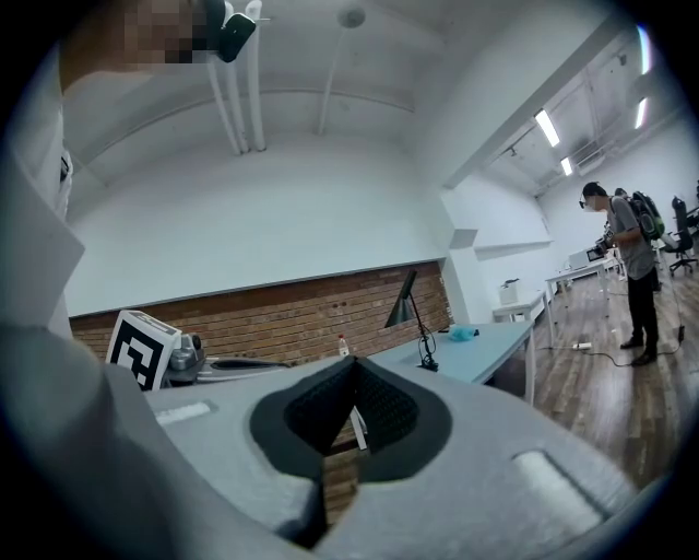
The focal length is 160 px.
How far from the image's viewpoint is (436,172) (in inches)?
57.74

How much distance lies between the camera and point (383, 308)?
1.337m

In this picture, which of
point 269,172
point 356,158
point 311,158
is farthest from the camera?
point 356,158

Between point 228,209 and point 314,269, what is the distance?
85.1 cm

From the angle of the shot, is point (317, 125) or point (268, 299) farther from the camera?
point (317, 125)

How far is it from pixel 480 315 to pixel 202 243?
2.468m

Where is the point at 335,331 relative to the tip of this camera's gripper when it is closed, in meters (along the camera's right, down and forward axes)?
(-0.125, 0.360, 1.084)

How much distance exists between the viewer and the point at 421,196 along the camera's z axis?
163.5cm

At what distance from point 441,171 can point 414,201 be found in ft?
1.425

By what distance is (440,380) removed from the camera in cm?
7.0

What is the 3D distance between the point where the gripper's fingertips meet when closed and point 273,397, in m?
0.057

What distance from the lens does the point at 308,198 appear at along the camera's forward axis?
1.260m

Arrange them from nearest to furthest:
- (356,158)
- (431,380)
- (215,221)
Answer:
(431,380)
(215,221)
(356,158)

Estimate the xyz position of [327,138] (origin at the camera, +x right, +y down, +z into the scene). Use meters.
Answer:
(-0.295, -1.546, 1.519)

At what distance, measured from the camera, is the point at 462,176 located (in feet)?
4.338

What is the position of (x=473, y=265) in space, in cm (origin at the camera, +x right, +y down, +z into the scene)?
(124.7, -11.8, 149.6)

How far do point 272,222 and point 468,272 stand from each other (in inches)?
71.27

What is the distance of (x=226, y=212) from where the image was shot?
1051 mm

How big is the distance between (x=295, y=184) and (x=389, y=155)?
1.205 m

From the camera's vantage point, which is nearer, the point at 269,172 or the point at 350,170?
the point at 269,172

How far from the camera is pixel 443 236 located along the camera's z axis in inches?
57.76

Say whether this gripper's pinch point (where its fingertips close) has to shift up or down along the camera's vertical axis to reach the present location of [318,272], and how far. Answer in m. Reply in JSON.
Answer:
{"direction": "up", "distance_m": 0.079}

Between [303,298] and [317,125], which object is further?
[317,125]

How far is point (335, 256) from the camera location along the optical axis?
3.929 feet

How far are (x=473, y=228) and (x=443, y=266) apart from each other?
1.654 feet

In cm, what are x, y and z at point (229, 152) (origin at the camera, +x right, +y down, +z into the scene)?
(-122.5, -122.9, 117.6)

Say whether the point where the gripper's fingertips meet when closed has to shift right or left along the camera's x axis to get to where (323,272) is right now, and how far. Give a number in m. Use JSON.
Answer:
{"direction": "left", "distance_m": 0.201}
